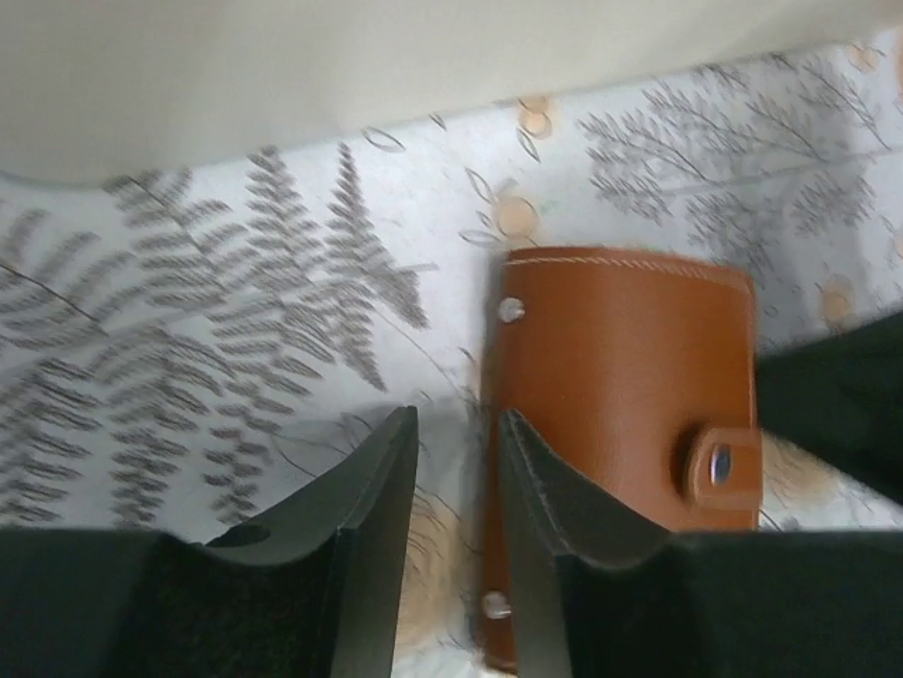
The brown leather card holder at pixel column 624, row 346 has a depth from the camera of 14.8 cm.
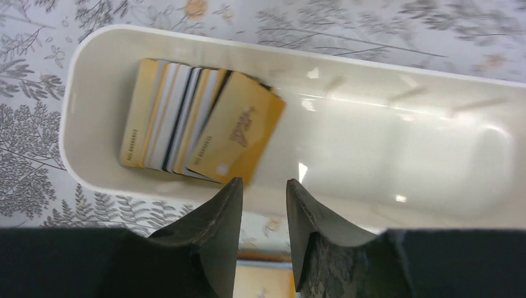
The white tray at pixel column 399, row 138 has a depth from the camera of 23.1 cm.
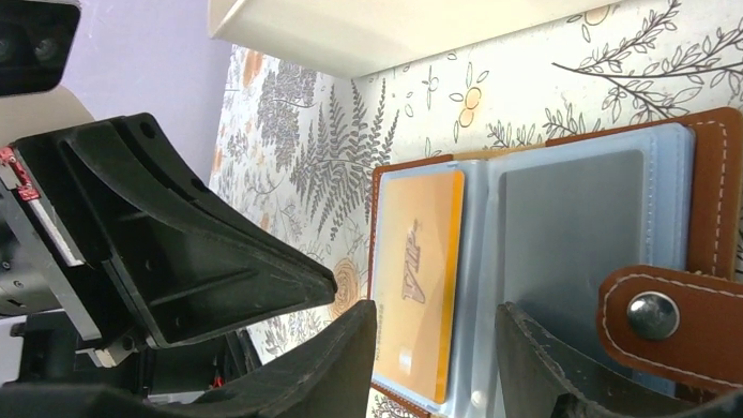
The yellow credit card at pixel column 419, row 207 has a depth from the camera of 18.5 cm.
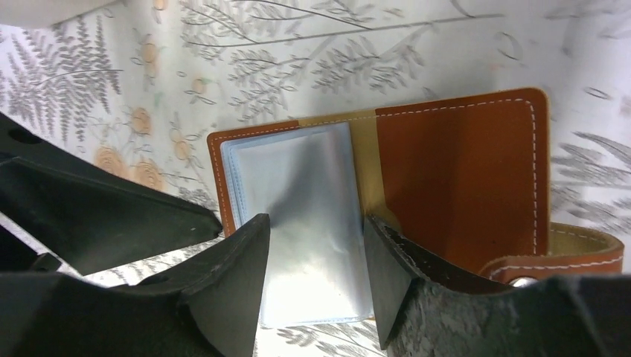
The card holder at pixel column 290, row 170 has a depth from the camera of 14.5 cm.
